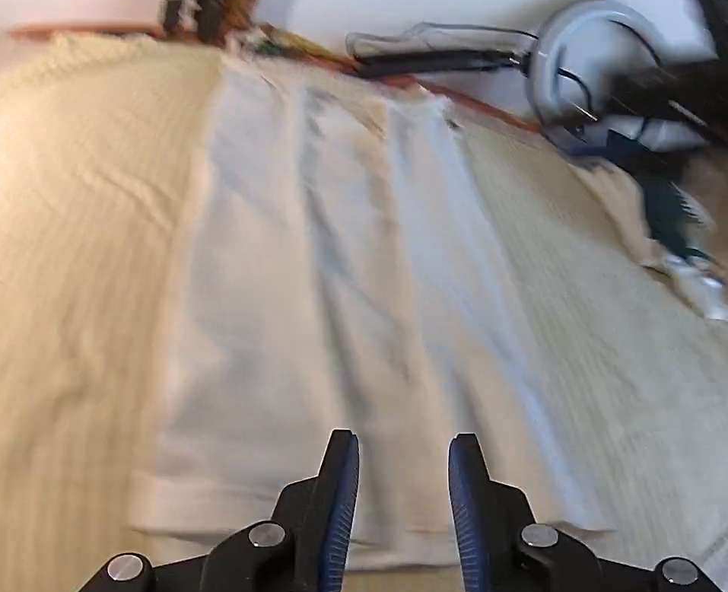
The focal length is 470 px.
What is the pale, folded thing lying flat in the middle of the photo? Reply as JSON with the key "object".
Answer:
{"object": "piece of white cloth"}
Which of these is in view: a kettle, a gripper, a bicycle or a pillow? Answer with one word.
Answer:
Gripper
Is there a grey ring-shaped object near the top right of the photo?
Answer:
Yes, there is a grey ring-shaped object near the top right.
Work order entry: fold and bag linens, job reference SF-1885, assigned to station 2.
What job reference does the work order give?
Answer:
SF-1885
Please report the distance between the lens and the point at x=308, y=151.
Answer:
0.347 meters
